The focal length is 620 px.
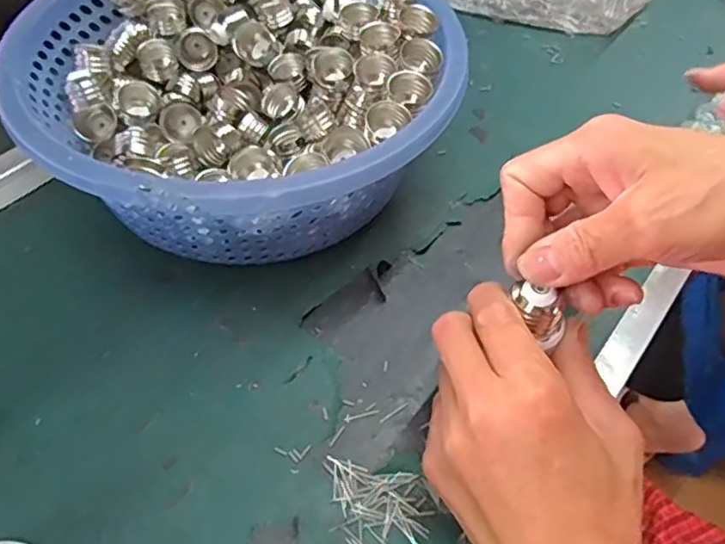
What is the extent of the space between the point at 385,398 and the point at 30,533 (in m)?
0.184

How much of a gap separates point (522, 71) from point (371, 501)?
0.391 metres

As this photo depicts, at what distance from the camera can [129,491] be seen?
0.318m

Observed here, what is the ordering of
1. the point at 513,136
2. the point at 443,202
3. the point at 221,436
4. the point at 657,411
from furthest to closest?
the point at 657,411 → the point at 513,136 → the point at 443,202 → the point at 221,436

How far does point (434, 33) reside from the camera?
1.281 ft

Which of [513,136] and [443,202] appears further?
[513,136]

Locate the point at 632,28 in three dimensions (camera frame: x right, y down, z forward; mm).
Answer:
(260, -234, 576)

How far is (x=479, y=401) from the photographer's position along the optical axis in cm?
25.0

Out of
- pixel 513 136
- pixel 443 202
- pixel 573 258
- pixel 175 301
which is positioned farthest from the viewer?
pixel 513 136

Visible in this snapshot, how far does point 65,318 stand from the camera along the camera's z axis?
1.251 feet

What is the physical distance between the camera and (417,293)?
1.269 ft

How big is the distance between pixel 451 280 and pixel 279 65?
0.644 feet

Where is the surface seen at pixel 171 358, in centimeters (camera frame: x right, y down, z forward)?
(-11.0, 4.9, 36.0)

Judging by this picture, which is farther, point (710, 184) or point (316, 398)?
point (316, 398)

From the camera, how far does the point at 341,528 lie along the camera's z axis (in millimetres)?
303

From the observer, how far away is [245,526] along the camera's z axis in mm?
306

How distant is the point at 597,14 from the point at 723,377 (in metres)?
0.626

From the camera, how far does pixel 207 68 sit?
44.2 centimetres

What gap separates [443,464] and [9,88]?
0.990 ft

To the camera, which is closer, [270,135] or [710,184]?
[710,184]

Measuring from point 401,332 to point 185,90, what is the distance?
22.2 cm

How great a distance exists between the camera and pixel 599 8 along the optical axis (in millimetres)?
566

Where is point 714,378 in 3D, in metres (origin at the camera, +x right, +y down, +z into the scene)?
(0.535, 0.160, 0.929)
